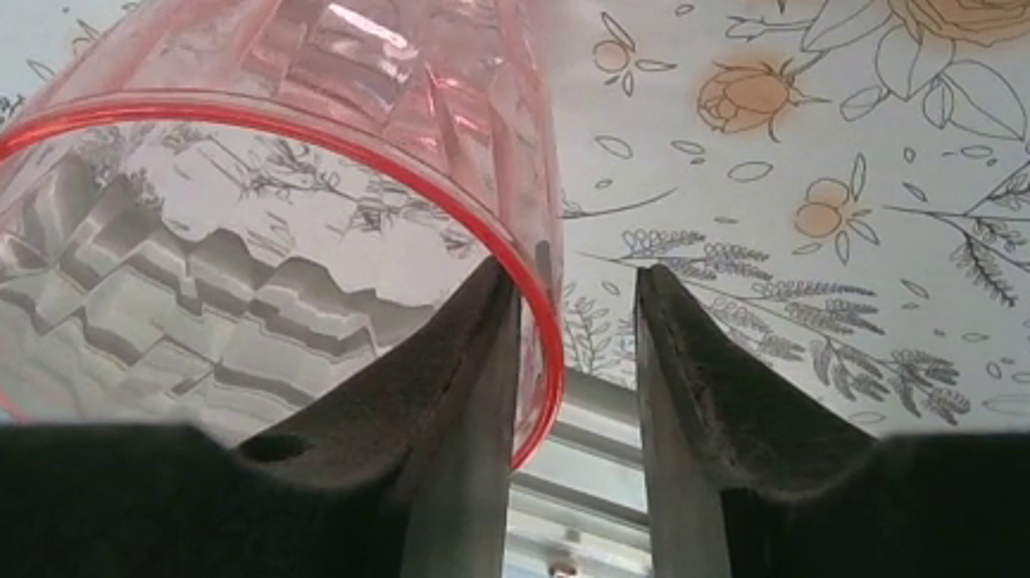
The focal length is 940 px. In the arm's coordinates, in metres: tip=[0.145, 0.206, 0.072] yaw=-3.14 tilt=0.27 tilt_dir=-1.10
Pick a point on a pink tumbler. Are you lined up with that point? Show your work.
Pink tumbler: pixel (284, 158)
Where the gripper would land: (617, 76)
Gap right in the image ≈ -0.078 m
Gap up in the image ≈ -0.026 m
Image right, in the arm's axes = (cos(yaw), sin(yaw)) = (cos(-3.14), sin(-3.14)) = (-1.000, -0.002)
Image up, in the arm's axes = (-sin(yaw), cos(yaw)) = (0.002, -1.000)
Move = gap right × image right + gap up × image up = -0.078 × (-1.000, -0.002) + (-0.026) × (0.002, -1.000) = (0.078, 0.026) m
Goal = tip + move = (0.145, 0.206) + (0.078, 0.026) = (0.223, 0.232) m
Length of the move = √(0.078² + 0.026²) = 0.082 m
Lined up (within 0.02 m)? 0.082 ≥ 0.02, so no
